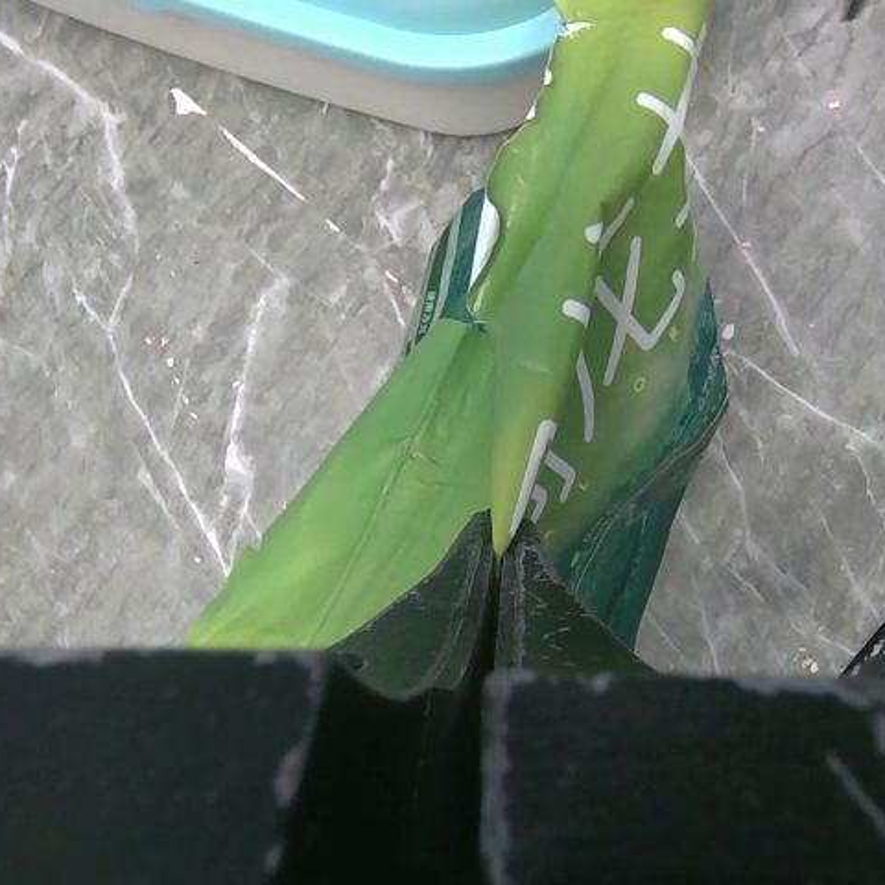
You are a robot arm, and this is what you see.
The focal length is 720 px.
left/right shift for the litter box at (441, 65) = Left 3 cm
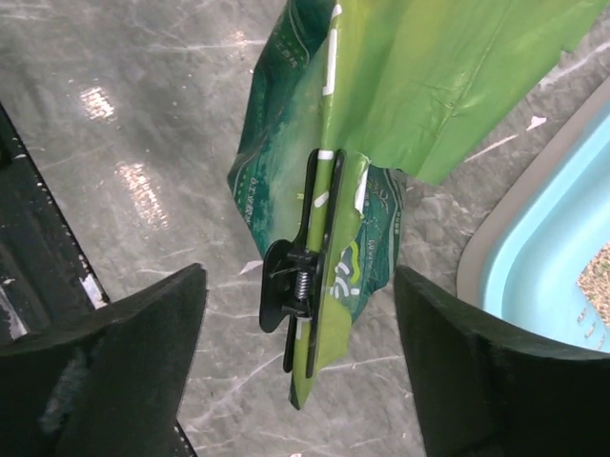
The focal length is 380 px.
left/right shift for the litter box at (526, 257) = Right 15 cm
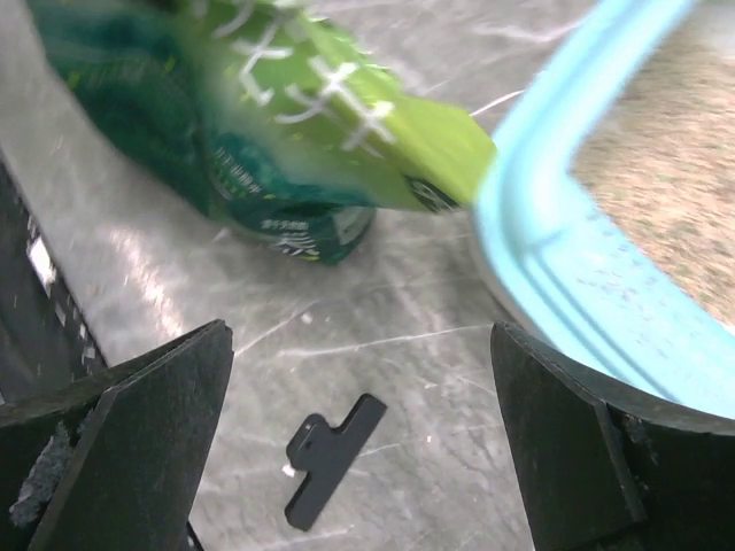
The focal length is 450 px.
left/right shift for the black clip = Left 3 cm
